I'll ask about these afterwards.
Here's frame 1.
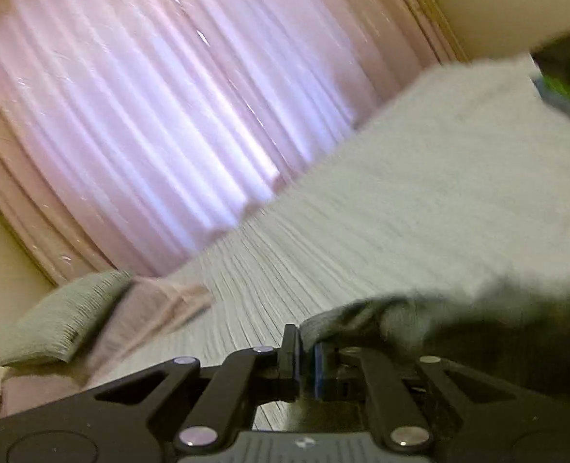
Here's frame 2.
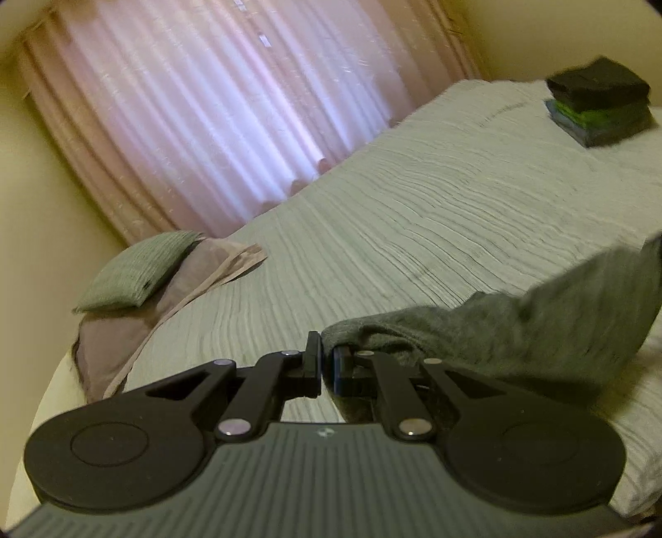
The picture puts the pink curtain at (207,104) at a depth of 155 cm.
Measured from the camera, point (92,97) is 131 cm away.
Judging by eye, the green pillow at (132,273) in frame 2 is 80 cm from the camera.
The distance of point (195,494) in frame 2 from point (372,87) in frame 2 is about 199 cm.
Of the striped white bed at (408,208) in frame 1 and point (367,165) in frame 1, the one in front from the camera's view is the striped white bed at (408,208) in frame 1.
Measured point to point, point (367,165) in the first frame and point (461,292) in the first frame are 71 cm apart.
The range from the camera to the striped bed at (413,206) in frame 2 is 79 cm.
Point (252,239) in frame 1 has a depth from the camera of 118 cm.
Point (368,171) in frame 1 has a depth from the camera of 108 cm.
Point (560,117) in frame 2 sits 68 cm from the camera.
